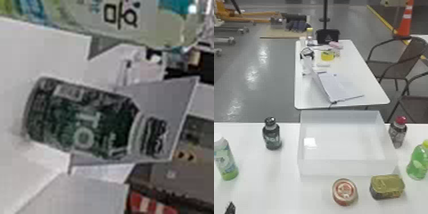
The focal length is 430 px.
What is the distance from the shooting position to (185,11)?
0.228 m

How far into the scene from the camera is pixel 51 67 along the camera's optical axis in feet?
1.502

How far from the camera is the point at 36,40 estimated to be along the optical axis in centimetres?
40.7

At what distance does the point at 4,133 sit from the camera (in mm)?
399

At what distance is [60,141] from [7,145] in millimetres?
49

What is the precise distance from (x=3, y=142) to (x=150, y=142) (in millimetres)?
133

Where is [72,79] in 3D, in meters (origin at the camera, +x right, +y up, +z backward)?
(-0.040, 0.035, -0.530)

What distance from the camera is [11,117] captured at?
1.316 ft

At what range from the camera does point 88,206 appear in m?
0.518

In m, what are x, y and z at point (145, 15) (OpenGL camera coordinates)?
(0.021, 0.051, -0.234)

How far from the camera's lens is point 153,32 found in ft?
0.787

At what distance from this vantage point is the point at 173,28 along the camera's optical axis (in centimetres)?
23.4

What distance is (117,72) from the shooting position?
1.204 m

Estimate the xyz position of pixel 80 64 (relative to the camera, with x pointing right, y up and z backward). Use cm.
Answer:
(-3.1, 5.3, -54.4)
